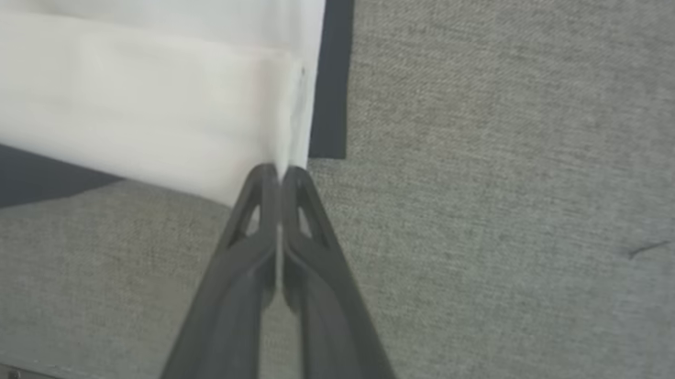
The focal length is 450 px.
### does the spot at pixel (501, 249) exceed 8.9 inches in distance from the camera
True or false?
False.

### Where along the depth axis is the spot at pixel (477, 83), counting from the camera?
5.0 inches.

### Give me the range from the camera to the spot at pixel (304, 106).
4.8 inches.

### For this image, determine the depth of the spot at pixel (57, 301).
5.6 inches.

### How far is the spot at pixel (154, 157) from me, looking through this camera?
5.0 inches.

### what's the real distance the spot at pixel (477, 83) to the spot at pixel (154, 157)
3.7 inches.

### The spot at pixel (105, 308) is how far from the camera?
5.7 inches.

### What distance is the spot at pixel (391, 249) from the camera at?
5.4 inches.

